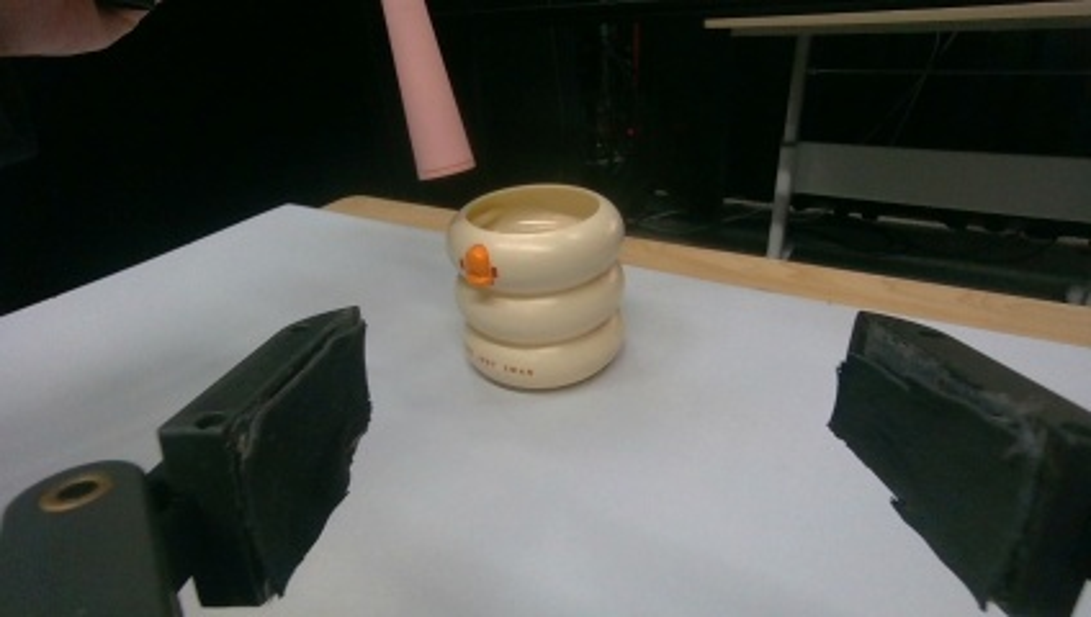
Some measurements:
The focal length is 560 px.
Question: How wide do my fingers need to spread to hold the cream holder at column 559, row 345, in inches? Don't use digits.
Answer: four inches

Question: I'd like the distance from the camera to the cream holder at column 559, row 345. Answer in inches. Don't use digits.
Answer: twelve inches

